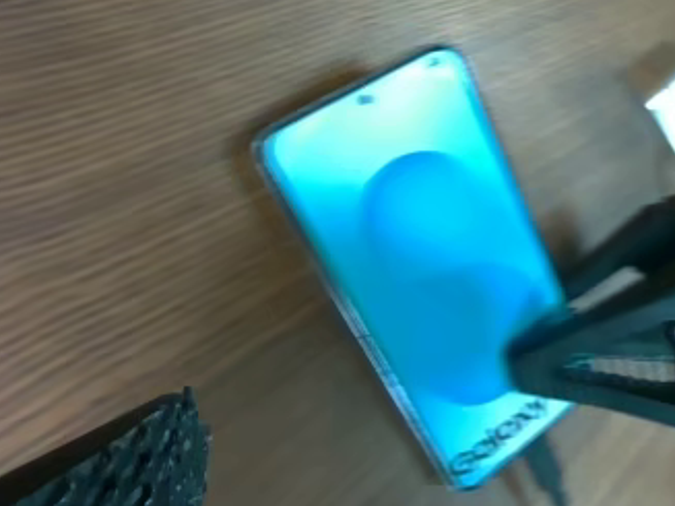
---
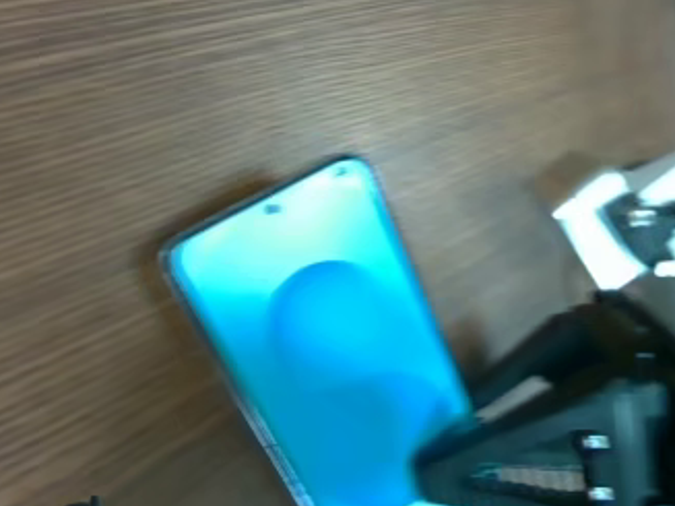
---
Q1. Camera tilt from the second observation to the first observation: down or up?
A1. Down.

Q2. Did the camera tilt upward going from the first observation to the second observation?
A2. Yes.

